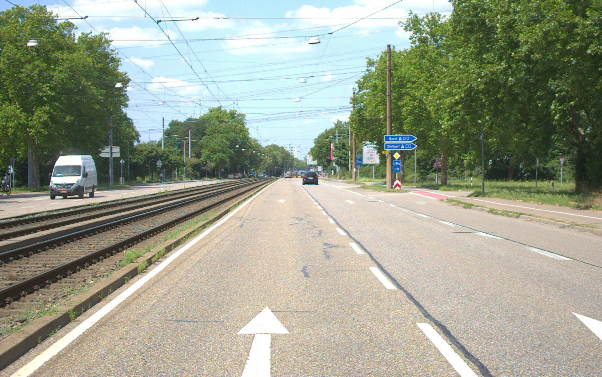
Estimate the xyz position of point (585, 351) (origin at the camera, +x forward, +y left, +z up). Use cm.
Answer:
(941, -251, -145)

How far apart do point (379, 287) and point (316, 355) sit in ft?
17.8

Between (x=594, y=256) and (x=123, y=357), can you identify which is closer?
(x=123, y=357)

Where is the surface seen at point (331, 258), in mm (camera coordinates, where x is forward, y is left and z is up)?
(18900, -575, -1287)

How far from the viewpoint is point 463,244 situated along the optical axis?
76.3 feet

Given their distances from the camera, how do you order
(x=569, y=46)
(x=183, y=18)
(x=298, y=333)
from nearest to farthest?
(x=298, y=333), (x=183, y=18), (x=569, y=46)

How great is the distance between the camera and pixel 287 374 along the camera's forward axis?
26.7 feet

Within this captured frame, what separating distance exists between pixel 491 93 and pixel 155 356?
177 ft

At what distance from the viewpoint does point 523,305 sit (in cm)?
1257

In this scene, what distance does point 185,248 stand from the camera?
20.4m

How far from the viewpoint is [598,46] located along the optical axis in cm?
3943

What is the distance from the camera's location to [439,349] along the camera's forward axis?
9425 mm

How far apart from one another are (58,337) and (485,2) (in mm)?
44634

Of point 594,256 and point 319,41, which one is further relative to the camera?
point 319,41

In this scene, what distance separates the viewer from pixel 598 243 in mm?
24398

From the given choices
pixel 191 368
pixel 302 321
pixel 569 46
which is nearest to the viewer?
pixel 191 368

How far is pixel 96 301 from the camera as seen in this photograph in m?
11.6

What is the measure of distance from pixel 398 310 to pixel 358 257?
736 cm

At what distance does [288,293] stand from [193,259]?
5.07 meters

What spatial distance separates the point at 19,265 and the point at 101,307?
6350 millimetres

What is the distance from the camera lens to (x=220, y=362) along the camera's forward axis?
8.71 m

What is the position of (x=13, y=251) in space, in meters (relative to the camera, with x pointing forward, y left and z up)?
(19.99, 5.31, -1.22)
